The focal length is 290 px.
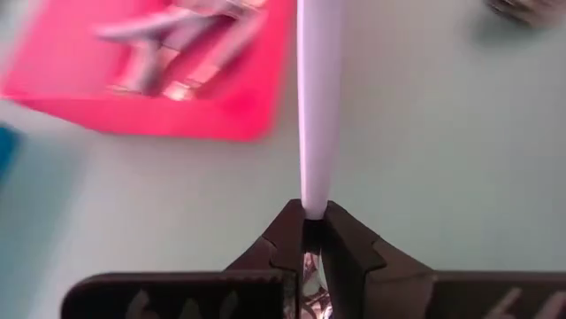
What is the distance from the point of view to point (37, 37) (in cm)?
20.9

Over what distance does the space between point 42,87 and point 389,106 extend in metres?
0.252

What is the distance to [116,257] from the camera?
198mm

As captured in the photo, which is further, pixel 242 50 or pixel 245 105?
pixel 242 50

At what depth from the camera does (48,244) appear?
0.215 m

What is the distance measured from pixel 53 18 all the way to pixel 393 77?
258mm

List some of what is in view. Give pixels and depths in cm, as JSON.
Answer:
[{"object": "light turquoise handle", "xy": [315, 97], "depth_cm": 6.9}]

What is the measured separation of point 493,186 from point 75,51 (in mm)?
316

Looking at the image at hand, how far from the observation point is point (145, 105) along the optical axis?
16.2 cm

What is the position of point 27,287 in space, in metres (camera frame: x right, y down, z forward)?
(-0.188, 0.091, 0.207)

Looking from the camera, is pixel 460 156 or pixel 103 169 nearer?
pixel 460 156

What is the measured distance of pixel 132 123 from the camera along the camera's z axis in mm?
202

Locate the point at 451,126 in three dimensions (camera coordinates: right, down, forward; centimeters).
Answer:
(10.0, -2.2, 17.1)

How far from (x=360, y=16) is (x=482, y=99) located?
0.104m

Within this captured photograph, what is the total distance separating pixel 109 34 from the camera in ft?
0.815

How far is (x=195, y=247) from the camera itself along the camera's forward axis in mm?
186

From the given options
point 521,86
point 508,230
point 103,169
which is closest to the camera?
point 508,230

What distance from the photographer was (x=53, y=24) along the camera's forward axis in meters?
0.218
